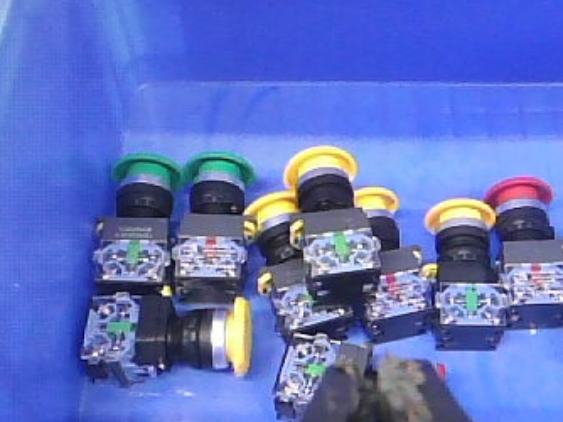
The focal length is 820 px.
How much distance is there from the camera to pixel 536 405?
39.2 cm

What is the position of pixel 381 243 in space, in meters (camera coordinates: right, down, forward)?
(0.052, 0.017, 0.424)

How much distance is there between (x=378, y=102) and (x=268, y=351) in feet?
0.602

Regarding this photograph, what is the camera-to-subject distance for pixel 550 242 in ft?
1.365

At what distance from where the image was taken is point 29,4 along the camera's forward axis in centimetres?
35.8

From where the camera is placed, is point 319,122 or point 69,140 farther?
point 319,122

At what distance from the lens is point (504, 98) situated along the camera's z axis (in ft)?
1.682

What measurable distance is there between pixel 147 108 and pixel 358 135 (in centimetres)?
12.8

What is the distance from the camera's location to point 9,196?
327mm

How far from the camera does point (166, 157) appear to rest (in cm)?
45.1

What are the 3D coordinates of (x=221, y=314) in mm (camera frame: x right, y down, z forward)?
(-28, 49, 396)

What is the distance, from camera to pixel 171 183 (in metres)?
0.450

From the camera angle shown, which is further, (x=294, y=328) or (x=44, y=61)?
(x=294, y=328)

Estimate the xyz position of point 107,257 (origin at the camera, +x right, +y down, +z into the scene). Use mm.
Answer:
(-85, 23, 417)

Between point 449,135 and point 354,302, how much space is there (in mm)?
150

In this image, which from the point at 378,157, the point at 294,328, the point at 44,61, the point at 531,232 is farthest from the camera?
the point at 378,157

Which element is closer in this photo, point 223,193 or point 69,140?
point 69,140

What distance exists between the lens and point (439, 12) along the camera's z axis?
1.560 ft

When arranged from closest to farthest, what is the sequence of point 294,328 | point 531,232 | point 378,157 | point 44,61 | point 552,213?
point 44,61 → point 294,328 → point 531,232 → point 552,213 → point 378,157

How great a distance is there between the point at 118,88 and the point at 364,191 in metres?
0.161

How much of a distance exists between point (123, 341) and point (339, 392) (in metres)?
0.299

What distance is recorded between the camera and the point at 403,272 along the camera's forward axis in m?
0.410

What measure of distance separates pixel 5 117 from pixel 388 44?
246 millimetres
